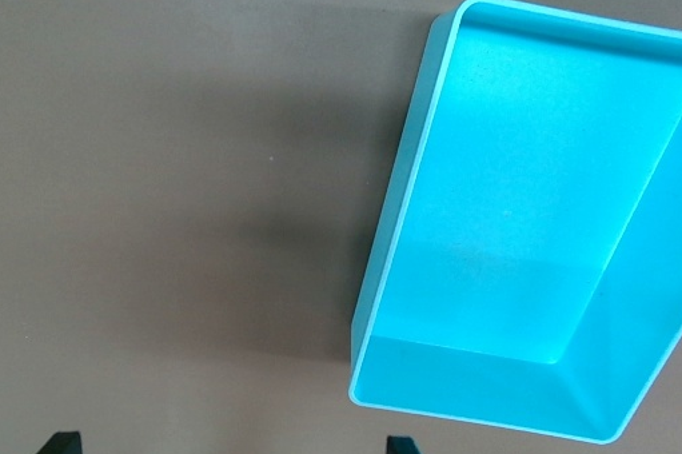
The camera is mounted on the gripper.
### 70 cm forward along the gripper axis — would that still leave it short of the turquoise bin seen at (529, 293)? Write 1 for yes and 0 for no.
0

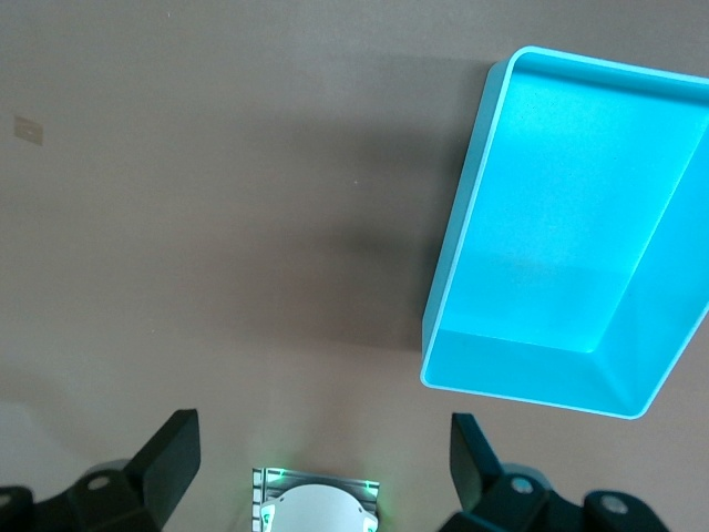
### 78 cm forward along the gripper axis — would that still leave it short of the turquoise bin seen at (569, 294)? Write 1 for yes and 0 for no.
0

